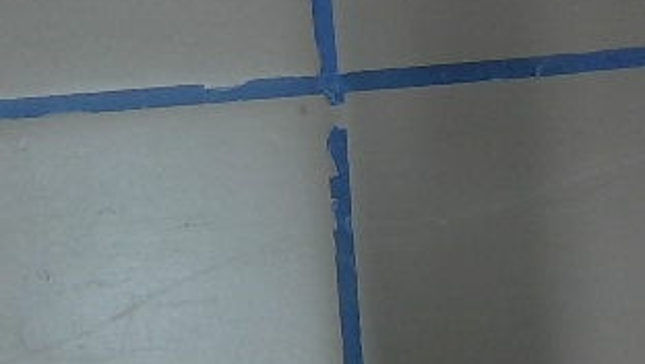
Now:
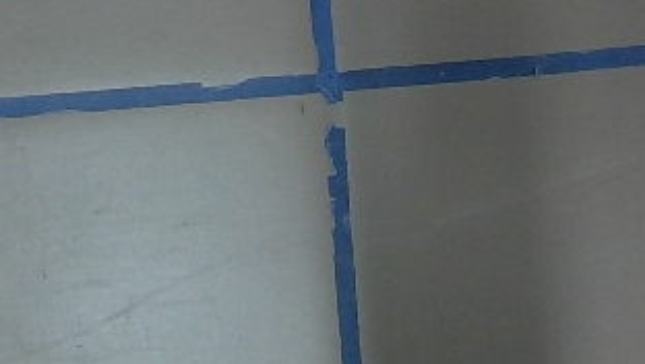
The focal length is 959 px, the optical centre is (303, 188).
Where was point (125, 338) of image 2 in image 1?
[127, 338]
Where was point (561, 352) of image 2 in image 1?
[562, 353]
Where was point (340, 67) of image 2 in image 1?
[341, 68]
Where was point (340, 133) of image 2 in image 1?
[341, 134]
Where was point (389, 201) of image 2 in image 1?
[391, 202]
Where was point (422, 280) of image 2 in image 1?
[424, 281]
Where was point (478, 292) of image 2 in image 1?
[479, 293]
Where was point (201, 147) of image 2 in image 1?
[203, 148]
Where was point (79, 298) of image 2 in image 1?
[82, 299]
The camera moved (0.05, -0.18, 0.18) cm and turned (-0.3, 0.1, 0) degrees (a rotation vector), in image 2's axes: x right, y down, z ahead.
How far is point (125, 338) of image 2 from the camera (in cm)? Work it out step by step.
In image 1: (127, 338)
Lens distortion: small
With the camera's turn undone = (127, 338) rotated by (0.3, -0.1, 0) degrees = (125, 333)
Shift in y = 333 - 338 = -5 px, too small to triangulate
Depth ≈ 48.6 cm
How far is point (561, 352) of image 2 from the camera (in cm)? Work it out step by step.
In image 1: (562, 353)
Lens distortion: small
With the camera's turn undone = (562, 353) rotated by (0.3, -0.1, 0) degrees = (560, 348)
Shift in y = 348 - 352 = -4 px, too small to triangulate
Depth ≈ 48.6 cm
